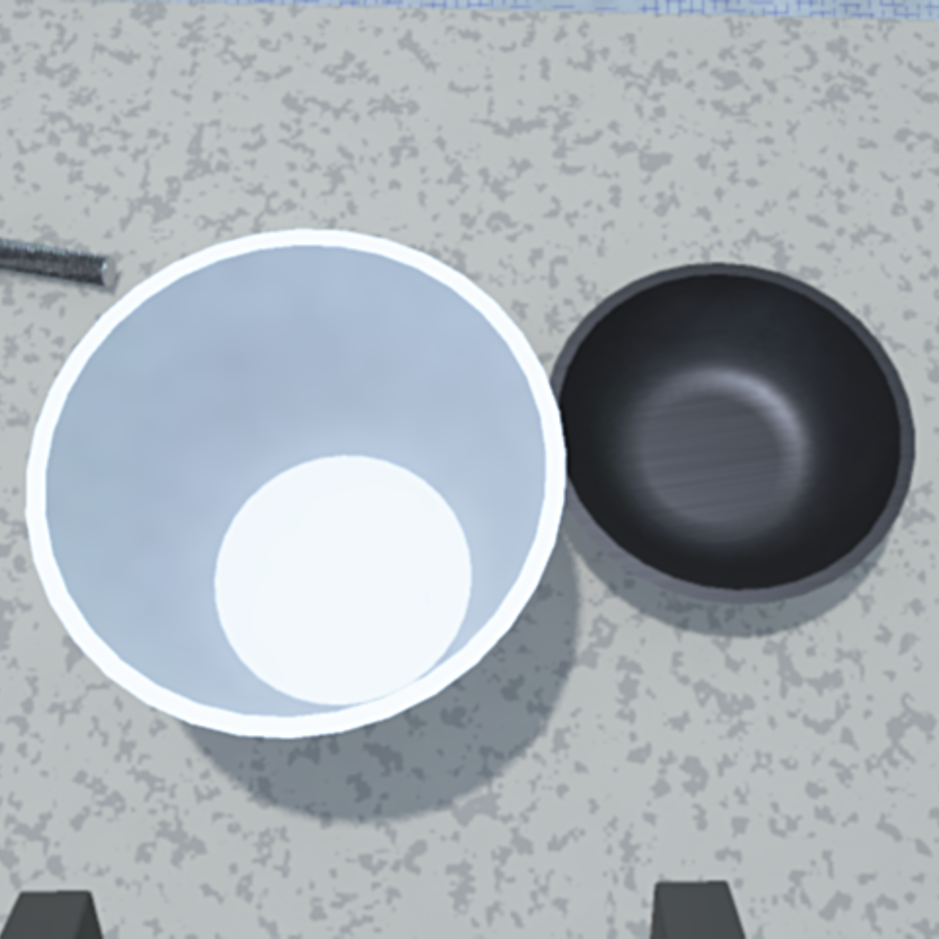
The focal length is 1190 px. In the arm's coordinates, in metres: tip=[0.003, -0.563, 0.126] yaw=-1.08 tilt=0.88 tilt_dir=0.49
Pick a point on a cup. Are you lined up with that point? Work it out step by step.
Cup: pixel (296, 484)
Spot straight below the gripper: (424, 915)
Error right in the image ≈ -0.030 m
Error up in the image ≈ 0.095 m
Image right, in the arm's axes = (cos(yaw), sin(yaw)) = (cos(-1.08), sin(-1.08)) = (0.471, -0.882)
Image up, in the arm's axes = (-sin(yaw), cos(yaw)) = (0.882, 0.471)
Move = error right * image right + error up * image up = -0.030 * (0.471, -0.882) + 0.095 * (0.882, 0.471) = (0.070, 0.071) m
Target = tip + move = (0.003, -0.563) + (0.070, 0.071) = (0.073, -0.492) m
Distance to move = sqrt(0.070^2 + 0.071^2) = 0.100 m
Lined up (within 0.02 m)? 0.100 >= 0.02, so no
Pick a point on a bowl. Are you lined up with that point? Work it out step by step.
Bowl: pixel (732, 433)
Spot straight below the gripper: (424, 915)
Error right in the image ≈ 0.074 m
Error up in the image ≈ 0.106 m
Image right, in the arm's axes = (cos(yaw), sin(yaw)) = (cos(-1.08), sin(-1.08)) = (0.471, -0.882)
Image up, in the arm's axes = (-sin(yaw), cos(yaw)) = (0.882, 0.471)
Move = error right * image right + error up * image up = 0.074 * (0.471, -0.882) + 0.106 * (0.882, 0.471) = (0.128, -0.015) m
Target = tip + move = (0.003, -0.563) + (0.128, -0.015) = (0.131, -0.578) m
Distance to move = sqrt(0.128^2 + (-0.015)^2) = 0.129 m
Lined up (within 0.02 m)? 0.129 >= 0.02, so no
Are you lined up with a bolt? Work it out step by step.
Bolt: pixel (22, 257)
Spot straight below the gripper: (424, 915)
Error right in the image ≈ -0.099 m
Error up in the image ≈ 0.155 m
Image right, in the arm's axes = (cos(yaw), sin(yaw)) = (cos(-1.08), sin(-1.08)) = (0.471, -0.882)
Image up, in the arm's axes = (-sin(yaw), cos(yaw)) = (0.882, 0.471)
Move = error right * image right + error up * image up = -0.099 * (0.471, -0.882) + 0.155 * (0.882, 0.471) = (0.090, 0.160) m
Target = tip + move = (0.003, -0.563) + (0.090, 0.160) = (0.093, -0.403) m
Distance to move = sqrt(0.090^2 + 0.160^2) = 0.184 m
Lined up (within 0.02 m)? 0.184 >= 0.02, so no
